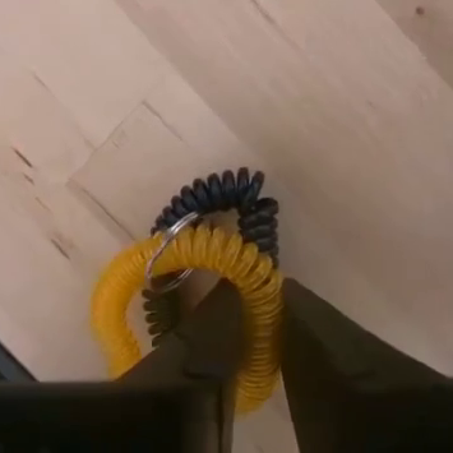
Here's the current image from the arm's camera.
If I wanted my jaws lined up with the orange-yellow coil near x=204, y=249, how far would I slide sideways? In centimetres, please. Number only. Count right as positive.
-1.4

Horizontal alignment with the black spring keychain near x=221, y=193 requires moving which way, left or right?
left

